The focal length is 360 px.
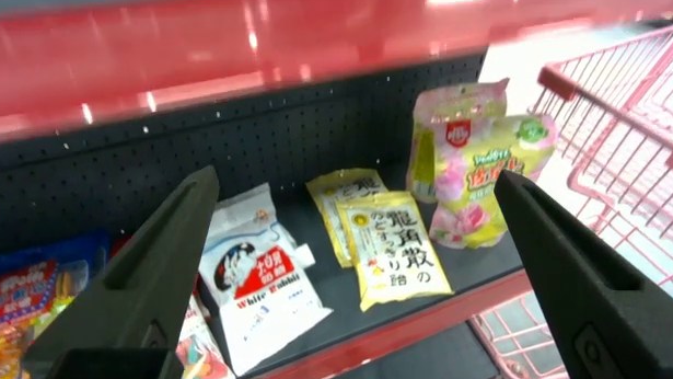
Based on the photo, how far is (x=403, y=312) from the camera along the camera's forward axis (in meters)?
0.489

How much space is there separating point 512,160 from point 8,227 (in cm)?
69.5

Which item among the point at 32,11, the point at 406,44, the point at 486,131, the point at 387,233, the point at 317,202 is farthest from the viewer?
the point at 317,202

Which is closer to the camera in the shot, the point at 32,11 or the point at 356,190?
the point at 32,11

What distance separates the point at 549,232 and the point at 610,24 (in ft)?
0.638

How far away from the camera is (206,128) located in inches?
20.16

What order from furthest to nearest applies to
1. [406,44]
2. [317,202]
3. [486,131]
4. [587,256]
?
[317,202] > [486,131] > [406,44] > [587,256]

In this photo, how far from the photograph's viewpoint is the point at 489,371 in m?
0.811

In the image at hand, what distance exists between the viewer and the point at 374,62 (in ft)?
0.574

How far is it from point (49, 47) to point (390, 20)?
0.139 m

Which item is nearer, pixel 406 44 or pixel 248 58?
pixel 248 58

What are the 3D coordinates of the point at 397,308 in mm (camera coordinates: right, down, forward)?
(84, 163, 491)

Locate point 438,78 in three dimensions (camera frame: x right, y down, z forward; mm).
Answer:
(174, -190, 621)

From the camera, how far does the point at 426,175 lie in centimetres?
58.2

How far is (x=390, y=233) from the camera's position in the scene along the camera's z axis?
1.807ft

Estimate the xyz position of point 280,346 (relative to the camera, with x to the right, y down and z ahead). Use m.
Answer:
(-0.070, 0.197, 0.447)

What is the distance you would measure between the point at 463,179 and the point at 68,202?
1.802ft

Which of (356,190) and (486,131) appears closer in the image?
(486,131)

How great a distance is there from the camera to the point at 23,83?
13.2 cm

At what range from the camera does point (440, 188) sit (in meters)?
0.503

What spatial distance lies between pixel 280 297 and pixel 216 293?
3.32 inches

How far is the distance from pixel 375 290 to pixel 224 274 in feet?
0.666

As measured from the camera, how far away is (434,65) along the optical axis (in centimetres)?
59.7
